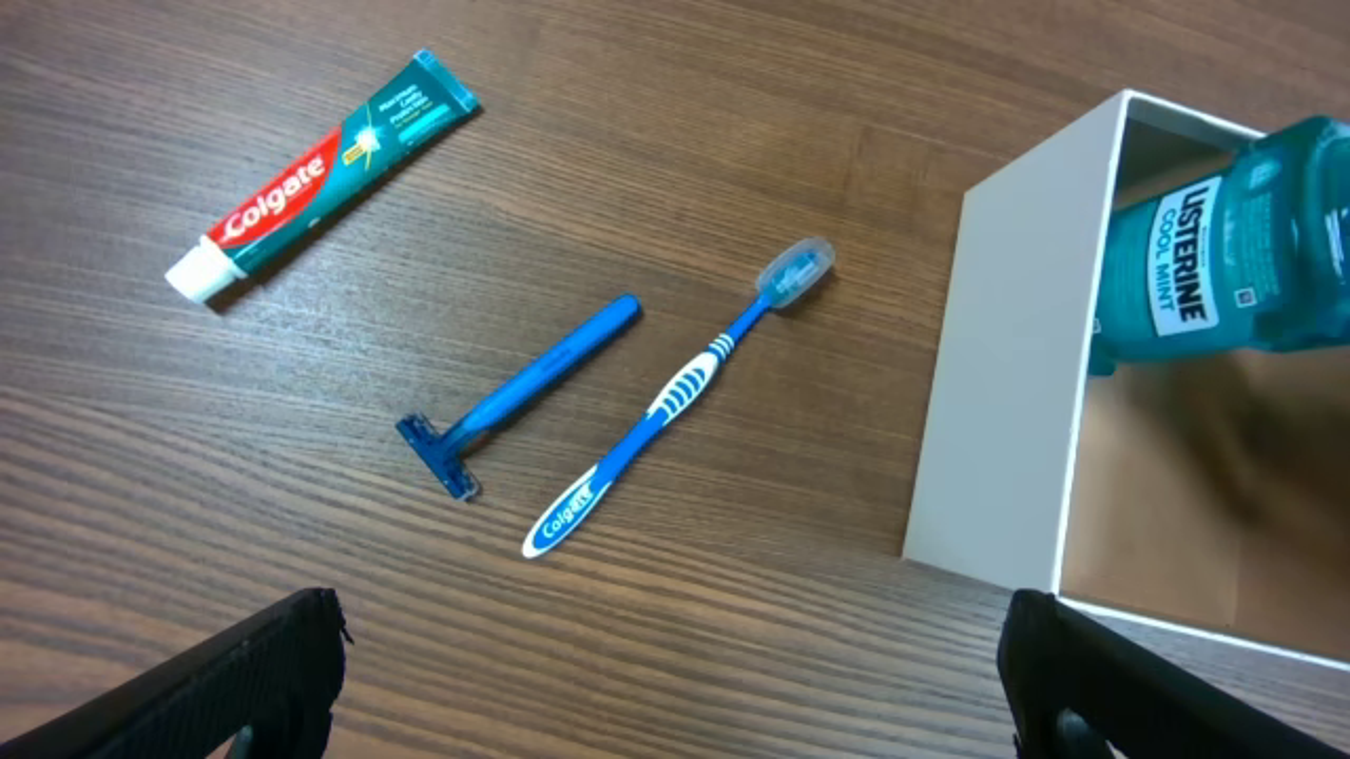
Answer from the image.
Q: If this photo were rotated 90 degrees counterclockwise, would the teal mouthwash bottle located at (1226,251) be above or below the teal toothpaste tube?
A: above
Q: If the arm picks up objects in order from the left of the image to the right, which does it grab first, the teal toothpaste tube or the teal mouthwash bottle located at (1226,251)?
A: the teal toothpaste tube
